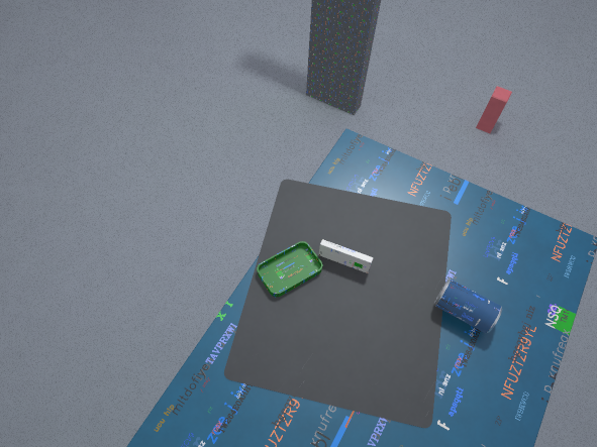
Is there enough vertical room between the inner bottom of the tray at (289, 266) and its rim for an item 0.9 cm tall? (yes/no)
yes
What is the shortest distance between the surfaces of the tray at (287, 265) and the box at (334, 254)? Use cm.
approx. 1.0 cm
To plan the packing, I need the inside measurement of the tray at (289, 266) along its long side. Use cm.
approx. 12.9 cm
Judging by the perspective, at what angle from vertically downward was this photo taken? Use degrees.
approx. 31 deg
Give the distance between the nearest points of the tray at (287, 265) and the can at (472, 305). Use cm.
approx. 25.2 cm
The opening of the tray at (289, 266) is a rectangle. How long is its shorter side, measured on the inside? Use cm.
approx. 8.0 cm
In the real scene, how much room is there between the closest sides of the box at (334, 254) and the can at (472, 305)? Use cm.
approx. 15.6 cm
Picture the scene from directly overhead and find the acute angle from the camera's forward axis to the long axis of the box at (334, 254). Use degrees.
approx. 71 deg
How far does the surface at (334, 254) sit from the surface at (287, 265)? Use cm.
approx. 11.0 cm
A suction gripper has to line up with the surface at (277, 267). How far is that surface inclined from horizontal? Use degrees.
approx. 0 deg
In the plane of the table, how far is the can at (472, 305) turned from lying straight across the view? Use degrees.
approx. 32 deg
